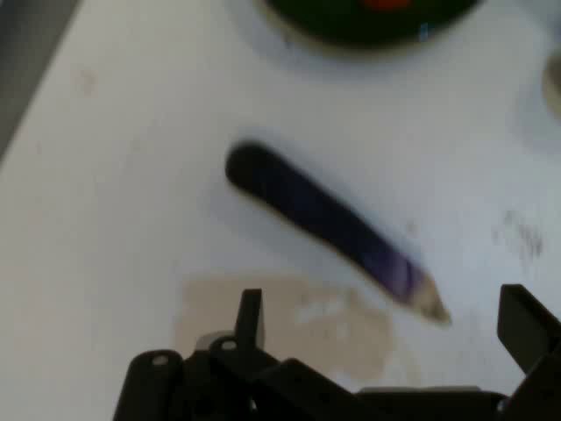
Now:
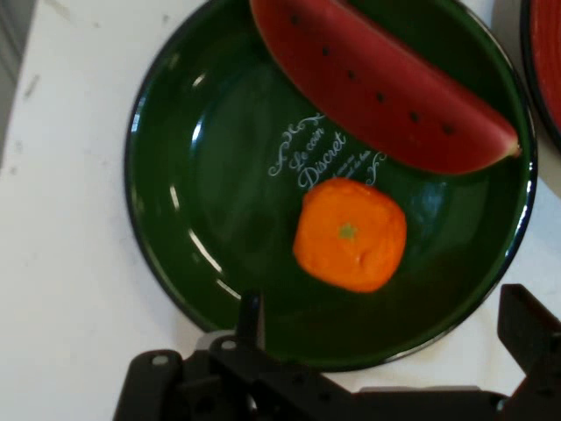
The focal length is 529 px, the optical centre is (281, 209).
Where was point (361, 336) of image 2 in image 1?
[378, 39]
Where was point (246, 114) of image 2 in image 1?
out of view
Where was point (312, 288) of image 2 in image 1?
[350, 16]
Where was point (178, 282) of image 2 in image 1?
out of view
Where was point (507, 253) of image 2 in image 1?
out of view
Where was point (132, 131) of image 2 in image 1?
out of view
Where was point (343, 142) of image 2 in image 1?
out of view
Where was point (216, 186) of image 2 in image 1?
out of view
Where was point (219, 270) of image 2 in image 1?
out of view
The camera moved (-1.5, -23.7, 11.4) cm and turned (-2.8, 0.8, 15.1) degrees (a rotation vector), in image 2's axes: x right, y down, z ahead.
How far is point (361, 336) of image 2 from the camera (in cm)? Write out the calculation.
Match in image 1: (378, 39)
Lens distortion: small
Without the rotation = (378, 39) rotated by (2.8, -0.8, -15.1) degrees = (320, -8)
Disparity in y = -8 - 336 = -344 px
Pixels from centre = -8 - 209 = -217 px
Depth = (focal length * move down - pixels from centre * move ahead) / disparity = (529 * (-23.7) - (-217) * 11.4) / (-344) = (-12537.3 - (-2473.8)) / (-344) = -10063.5 / (-344) = 29.3 cm
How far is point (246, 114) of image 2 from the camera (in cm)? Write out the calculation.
Match in image 1: out of view, so can't triangulate
Depth ≈ 32.9 cm
